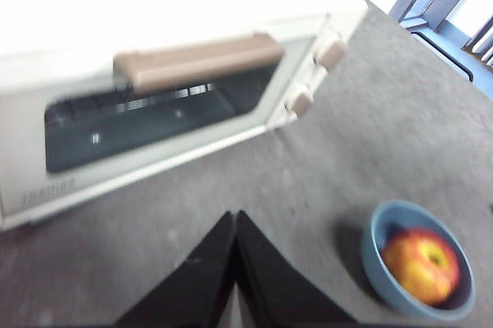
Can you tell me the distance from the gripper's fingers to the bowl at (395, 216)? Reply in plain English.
Straight-line range from the fingertips to the bowl at (395, 216): 371 mm.
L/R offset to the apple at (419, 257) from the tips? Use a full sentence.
Measured sideways from the fingers, the position of the apple at (419, 257) is 184 mm to the right.
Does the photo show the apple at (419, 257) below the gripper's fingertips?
Yep.
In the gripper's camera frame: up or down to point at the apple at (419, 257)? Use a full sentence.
To point straight at the apple at (419, 257), the robot's hand shifts in its camera picture down.
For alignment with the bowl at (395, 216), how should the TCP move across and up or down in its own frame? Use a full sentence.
The alignment correction needed for the bowl at (395, 216) in the end effector's frame is 184 mm to the right and 175 mm down.
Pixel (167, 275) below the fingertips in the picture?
Yep.
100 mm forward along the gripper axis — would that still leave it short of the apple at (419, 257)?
yep
